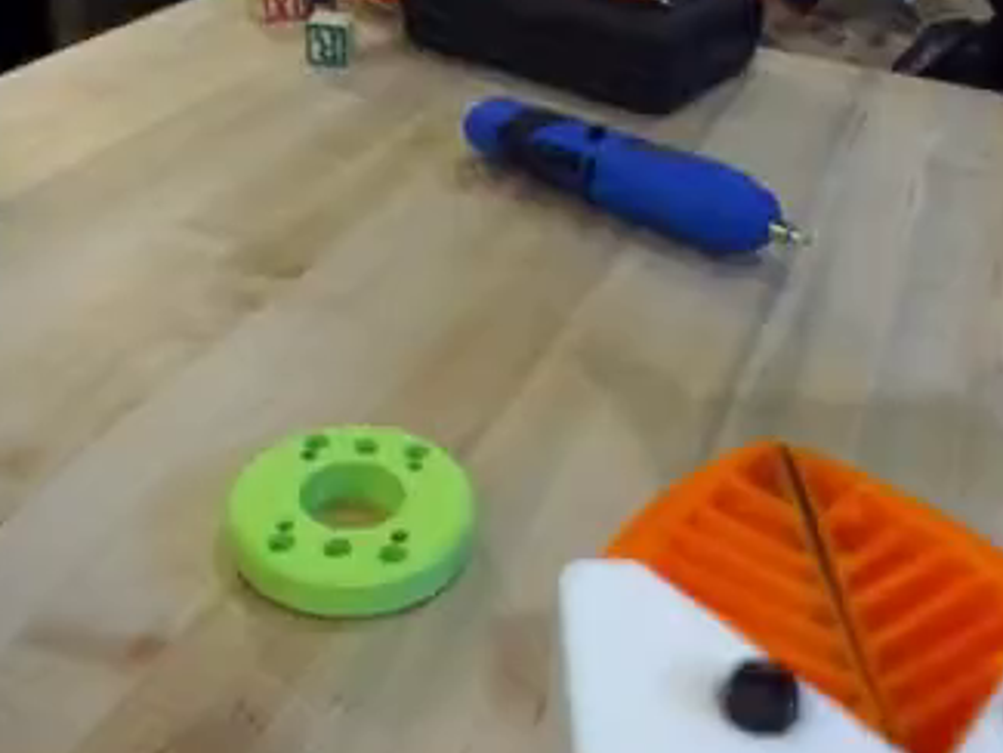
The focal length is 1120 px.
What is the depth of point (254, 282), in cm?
56.4
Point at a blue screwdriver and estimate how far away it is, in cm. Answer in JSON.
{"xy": [677, 192], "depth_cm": 60.6}
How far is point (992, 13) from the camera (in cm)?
161.2
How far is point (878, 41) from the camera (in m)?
1.511
